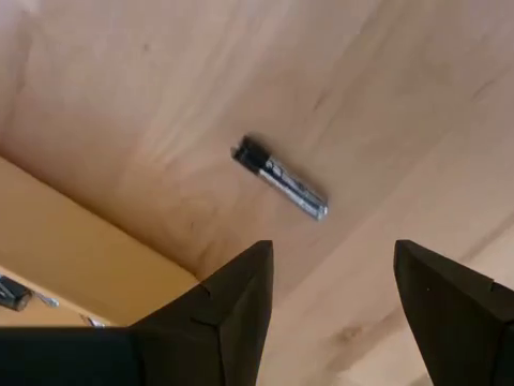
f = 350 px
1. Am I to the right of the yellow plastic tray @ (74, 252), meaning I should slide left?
Yes
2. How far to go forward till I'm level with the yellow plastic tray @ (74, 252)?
2.2 centimetres
